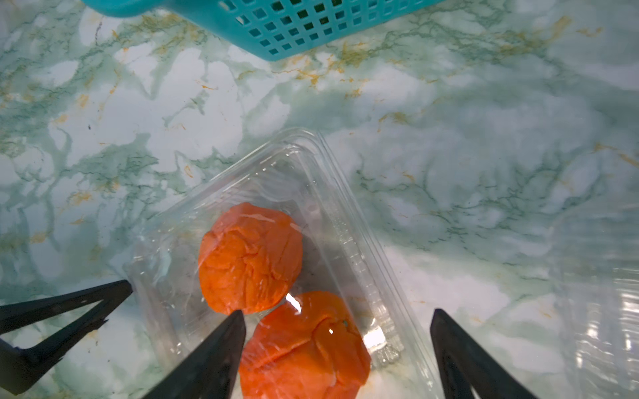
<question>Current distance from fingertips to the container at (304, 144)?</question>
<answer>12.8 cm</answer>
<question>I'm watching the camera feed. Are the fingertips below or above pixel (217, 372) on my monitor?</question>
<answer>above</answer>
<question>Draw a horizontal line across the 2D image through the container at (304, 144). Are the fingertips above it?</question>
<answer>no</answer>
